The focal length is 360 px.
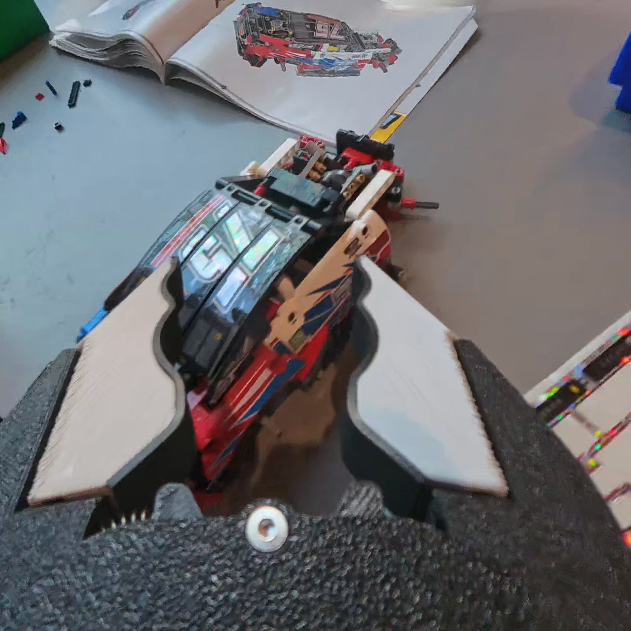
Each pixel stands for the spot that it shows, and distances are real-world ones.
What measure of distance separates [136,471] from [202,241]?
0.143 m

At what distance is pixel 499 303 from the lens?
0.228 meters

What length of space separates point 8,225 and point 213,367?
1.027ft

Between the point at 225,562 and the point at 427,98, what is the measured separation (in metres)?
0.352

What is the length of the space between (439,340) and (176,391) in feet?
0.214

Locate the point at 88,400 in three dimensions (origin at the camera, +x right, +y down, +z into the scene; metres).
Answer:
(-0.047, 0.017, 0.071)

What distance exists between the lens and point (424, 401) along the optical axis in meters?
0.081

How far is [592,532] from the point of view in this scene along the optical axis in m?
0.063

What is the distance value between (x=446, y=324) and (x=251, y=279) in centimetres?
12.1

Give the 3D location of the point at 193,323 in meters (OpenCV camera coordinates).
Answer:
(-0.060, 0.004, 0.170)

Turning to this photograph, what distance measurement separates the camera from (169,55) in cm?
35.3

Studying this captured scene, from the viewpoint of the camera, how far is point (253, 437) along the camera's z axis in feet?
0.688

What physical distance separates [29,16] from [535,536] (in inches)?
29.74

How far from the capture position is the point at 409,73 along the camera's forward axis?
1.055 ft

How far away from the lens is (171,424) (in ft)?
0.225

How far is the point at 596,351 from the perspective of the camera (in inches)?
8.27

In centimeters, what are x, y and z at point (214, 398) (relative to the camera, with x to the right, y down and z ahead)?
(-4.8, 3.8, 16.6)

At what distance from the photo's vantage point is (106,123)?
14.16 inches
